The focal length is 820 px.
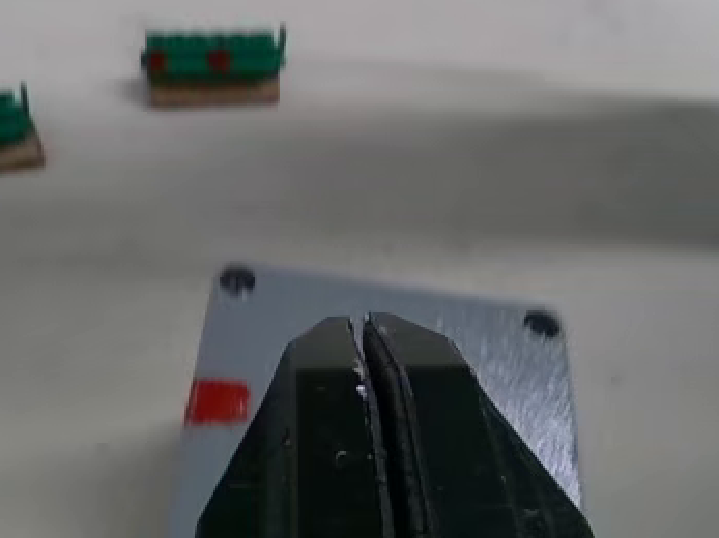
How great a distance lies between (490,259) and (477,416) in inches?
7.23

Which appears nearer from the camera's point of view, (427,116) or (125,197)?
(125,197)

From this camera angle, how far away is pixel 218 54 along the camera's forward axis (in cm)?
26.9

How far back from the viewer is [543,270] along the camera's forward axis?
25.4 cm

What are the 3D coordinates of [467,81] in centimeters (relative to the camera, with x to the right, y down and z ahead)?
(3.9, -6.9, 30.6)

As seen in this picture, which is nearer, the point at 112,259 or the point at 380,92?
the point at 112,259

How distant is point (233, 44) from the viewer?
269mm

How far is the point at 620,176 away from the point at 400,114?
0.078 metres

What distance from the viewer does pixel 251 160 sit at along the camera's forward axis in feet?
0.858

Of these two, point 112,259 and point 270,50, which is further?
point 270,50

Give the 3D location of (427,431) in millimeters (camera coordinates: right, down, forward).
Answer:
(6, 14, 70)

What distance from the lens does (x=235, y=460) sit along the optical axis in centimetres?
7.2

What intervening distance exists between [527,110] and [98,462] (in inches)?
7.72

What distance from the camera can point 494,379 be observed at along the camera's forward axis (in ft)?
0.496

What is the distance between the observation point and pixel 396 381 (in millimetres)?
76

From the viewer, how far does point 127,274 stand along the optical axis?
22.5 centimetres

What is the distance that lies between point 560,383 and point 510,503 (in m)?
0.091
